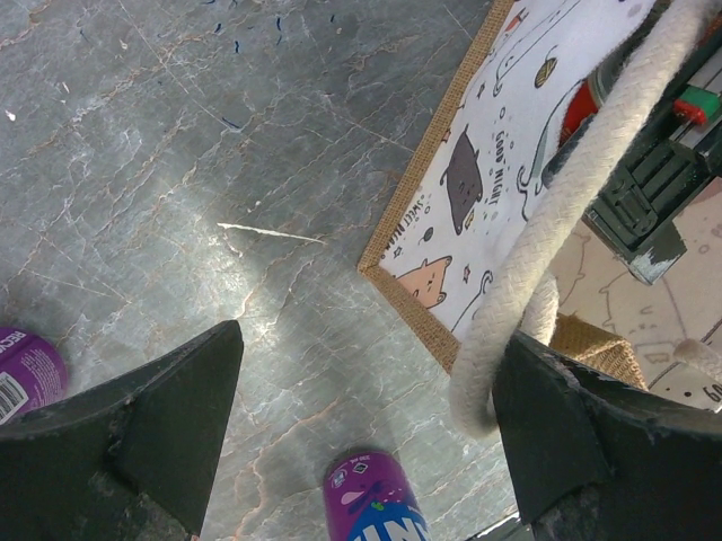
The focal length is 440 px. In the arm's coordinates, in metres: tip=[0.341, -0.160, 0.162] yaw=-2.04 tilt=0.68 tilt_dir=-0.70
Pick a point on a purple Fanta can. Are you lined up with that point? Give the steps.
Purple Fanta can: pixel (369, 500)
Going straight down, the gripper lands at: (322, 252)
Error right in the picture ≈ 0.022 m
Error up in the picture ≈ -0.154 m
Picture right, in the arm's axes = (cos(yaw), sin(yaw)) = (cos(-2.04), sin(-2.04)) = (-0.452, -0.892)
Picture up, in the arm's axes = (-sin(yaw), cos(yaw)) = (0.892, -0.452)
Move = error right · picture right + error up · picture up = 0.022 · (-0.452, -0.892) + (-0.154) · (0.892, -0.452) = (-0.147, 0.050) m
Goal = tip + move = (0.341, -0.160) + (-0.147, 0.050) = (0.194, -0.110) m
Length of the move = √((-0.147)² + 0.050²) = 0.155 m
Lined up (within 0.02 m)? 0.155 ≥ 0.02, so no
